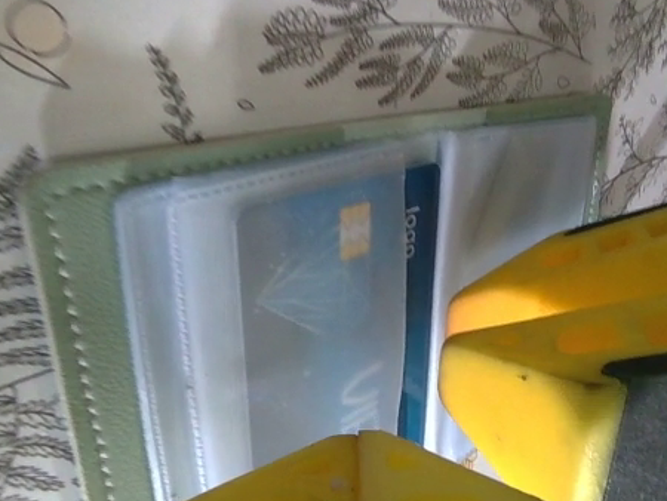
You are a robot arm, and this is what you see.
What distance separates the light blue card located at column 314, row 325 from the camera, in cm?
11.8 cm
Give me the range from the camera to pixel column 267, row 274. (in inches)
4.3 in
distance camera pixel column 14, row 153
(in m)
0.081 m
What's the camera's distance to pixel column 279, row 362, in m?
0.116 m
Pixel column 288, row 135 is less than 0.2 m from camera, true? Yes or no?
yes
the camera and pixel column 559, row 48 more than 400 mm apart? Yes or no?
no
